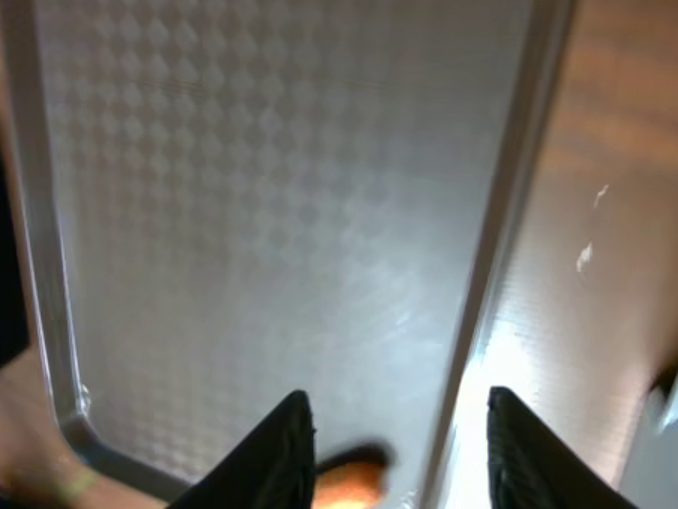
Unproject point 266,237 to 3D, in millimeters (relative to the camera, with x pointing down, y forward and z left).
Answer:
(-9, 284, 40)

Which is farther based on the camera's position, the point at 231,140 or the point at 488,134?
the point at 231,140

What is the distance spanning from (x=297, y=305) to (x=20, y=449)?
345mm

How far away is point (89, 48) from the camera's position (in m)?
0.290

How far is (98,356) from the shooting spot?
0.376 meters

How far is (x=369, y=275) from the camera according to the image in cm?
26.5

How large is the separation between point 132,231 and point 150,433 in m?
0.161

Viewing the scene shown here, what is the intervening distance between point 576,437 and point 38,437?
0.438 m

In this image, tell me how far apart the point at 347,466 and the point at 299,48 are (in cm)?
24.5

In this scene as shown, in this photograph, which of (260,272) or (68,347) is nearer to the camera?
(260,272)

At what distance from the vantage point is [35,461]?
0.463 meters

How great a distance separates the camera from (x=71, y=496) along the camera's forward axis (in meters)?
0.460

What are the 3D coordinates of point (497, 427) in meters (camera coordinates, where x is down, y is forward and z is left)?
(0.029, 0.078, -0.026)

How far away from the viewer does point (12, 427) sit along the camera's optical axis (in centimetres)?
45.8

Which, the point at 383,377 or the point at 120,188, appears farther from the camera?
the point at 120,188

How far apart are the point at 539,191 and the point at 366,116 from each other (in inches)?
3.55

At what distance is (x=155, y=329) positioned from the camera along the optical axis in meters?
0.344

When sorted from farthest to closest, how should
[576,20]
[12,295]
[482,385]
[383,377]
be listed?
[12,295] > [383,377] > [482,385] > [576,20]

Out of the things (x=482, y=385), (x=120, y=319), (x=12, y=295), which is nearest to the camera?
(x=482, y=385)

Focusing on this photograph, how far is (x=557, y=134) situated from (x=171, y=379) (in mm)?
294

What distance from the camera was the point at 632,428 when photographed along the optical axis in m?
0.235

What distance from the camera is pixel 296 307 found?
291 millimetres

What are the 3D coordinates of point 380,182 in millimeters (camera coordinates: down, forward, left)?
(-36, 245, -22)
